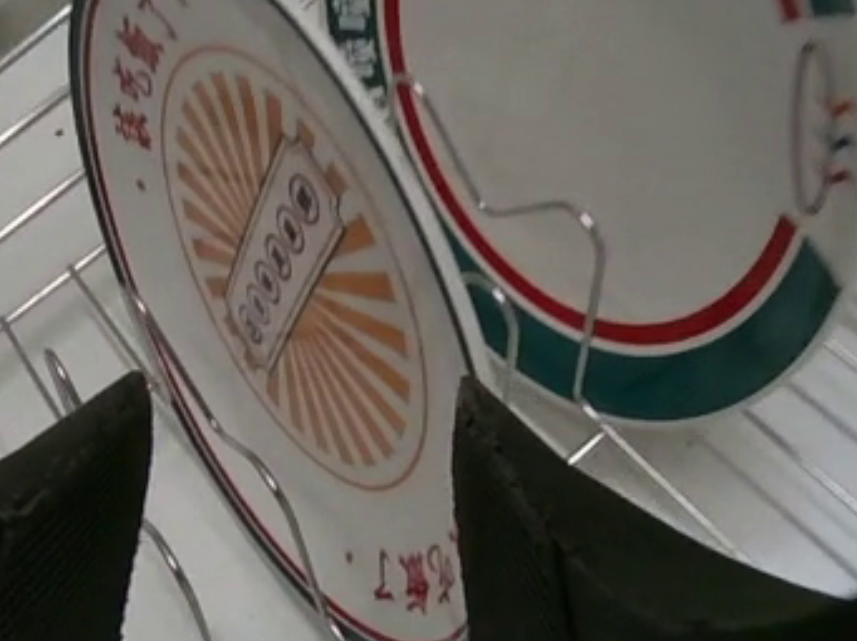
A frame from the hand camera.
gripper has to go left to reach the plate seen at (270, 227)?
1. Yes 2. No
1. Yes
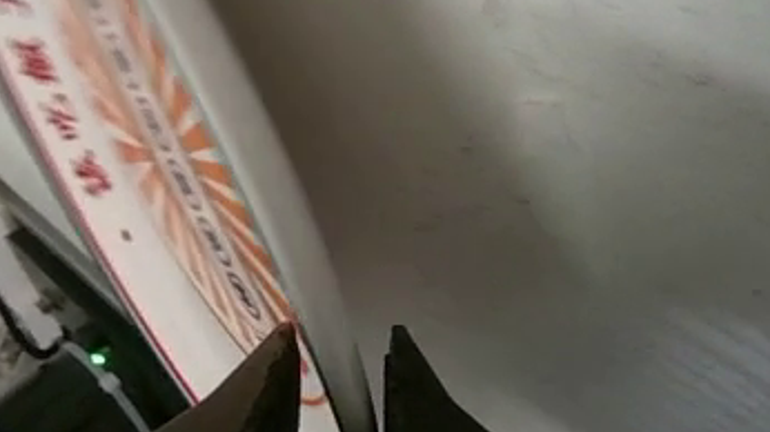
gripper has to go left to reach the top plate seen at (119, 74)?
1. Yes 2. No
1. Yes
